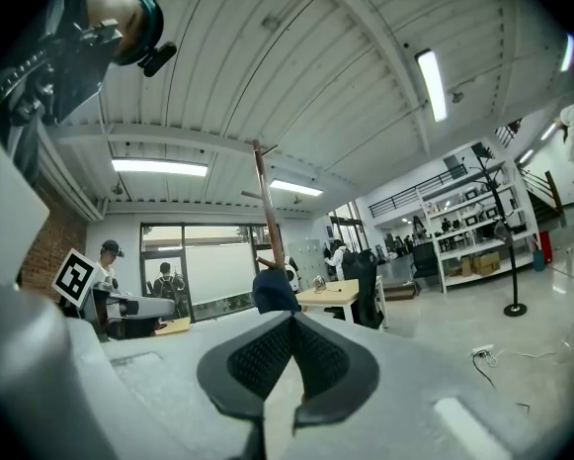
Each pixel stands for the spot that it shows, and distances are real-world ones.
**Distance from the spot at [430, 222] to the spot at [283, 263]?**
297.8 cm

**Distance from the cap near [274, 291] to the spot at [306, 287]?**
351.3 cm

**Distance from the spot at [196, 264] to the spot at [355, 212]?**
563.4 cm

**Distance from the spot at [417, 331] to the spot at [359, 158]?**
298.2 cm

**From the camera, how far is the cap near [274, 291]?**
40.3 cm

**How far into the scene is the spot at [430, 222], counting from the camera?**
201.0 cm

